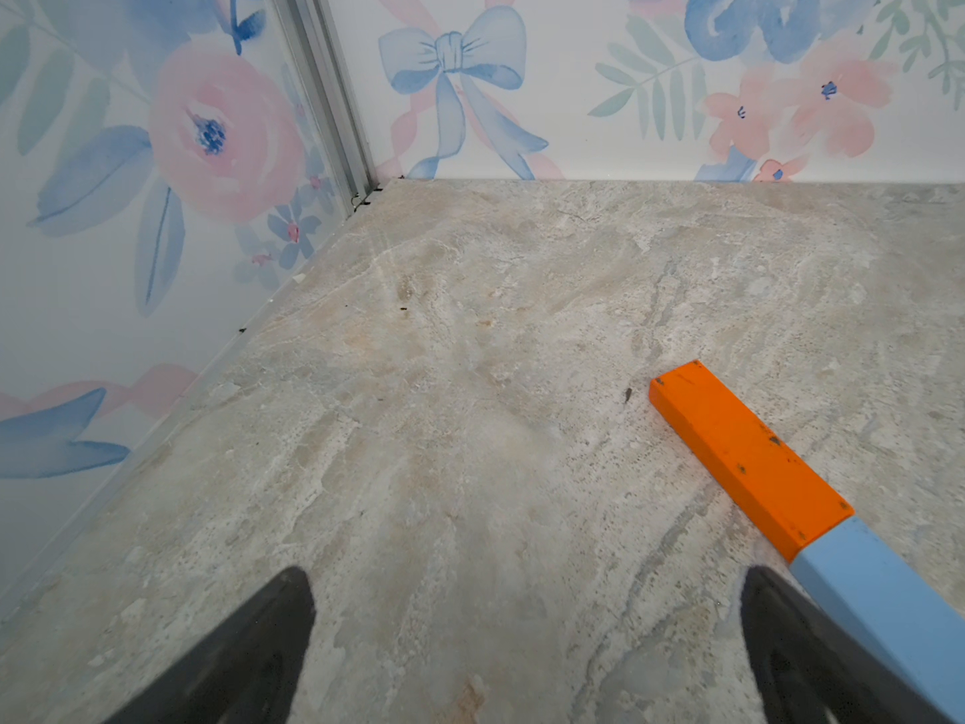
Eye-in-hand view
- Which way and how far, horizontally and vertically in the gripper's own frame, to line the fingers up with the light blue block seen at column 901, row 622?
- Right by 118 millimeters; down by 54 millimeters.
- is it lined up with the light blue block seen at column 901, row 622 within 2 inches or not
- No.
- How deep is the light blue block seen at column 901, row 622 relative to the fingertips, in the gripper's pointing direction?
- 25 millimeters.
